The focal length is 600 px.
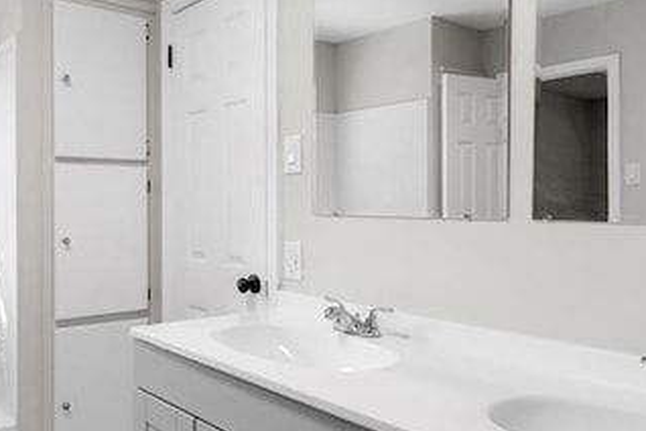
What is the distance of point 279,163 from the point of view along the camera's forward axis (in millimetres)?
2131

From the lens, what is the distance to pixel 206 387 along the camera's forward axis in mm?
1450

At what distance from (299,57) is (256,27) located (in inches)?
10.6

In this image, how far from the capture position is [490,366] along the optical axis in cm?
149

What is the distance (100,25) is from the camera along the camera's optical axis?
99.5 inches

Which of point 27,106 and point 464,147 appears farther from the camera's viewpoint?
point 27,106

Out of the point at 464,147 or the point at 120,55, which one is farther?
the point at 120,55

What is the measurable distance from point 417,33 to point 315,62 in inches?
14.6

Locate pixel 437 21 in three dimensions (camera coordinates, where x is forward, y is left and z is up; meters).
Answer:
(1.70, -0.29, 0.51)

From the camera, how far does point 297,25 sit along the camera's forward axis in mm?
2059

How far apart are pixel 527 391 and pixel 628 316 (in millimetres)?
268

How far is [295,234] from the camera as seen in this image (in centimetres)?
207

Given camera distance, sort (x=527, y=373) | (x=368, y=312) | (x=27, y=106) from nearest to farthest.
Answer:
(x=527, y=373)
(x=368, y=312)
(x=27, y=106)

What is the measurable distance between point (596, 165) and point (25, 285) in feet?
6.69

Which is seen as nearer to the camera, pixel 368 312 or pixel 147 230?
pixel 368 312

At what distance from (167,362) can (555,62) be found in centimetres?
119

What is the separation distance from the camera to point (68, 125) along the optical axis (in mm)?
2428

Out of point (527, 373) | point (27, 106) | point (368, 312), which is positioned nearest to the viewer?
point (527, 373)

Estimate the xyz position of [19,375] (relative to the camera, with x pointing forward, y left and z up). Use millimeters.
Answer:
(2297, 1254, -663)

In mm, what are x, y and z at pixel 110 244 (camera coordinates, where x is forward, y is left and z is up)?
(2571, 955, -133)

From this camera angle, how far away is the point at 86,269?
8.17 feet

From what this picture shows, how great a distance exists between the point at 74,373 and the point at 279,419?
5.10 ft

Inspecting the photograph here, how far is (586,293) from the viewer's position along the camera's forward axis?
1.44 meters
